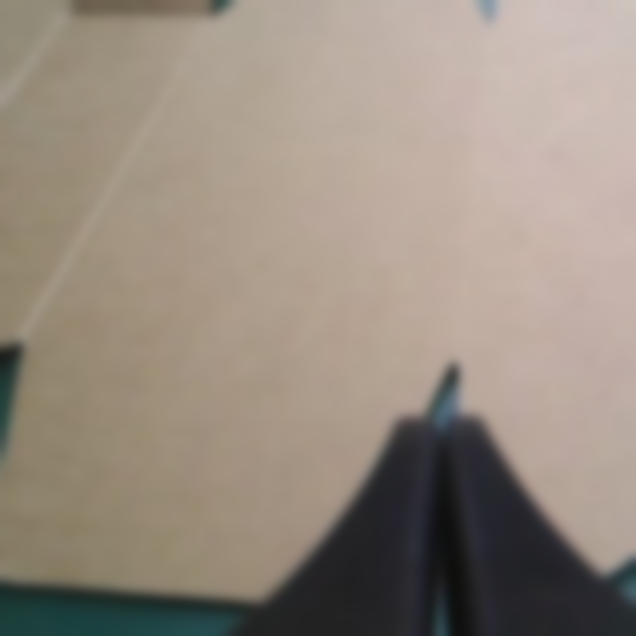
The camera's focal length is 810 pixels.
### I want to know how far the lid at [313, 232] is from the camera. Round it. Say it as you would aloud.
Thirty-five centimetres.

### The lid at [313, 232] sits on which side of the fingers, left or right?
Left.

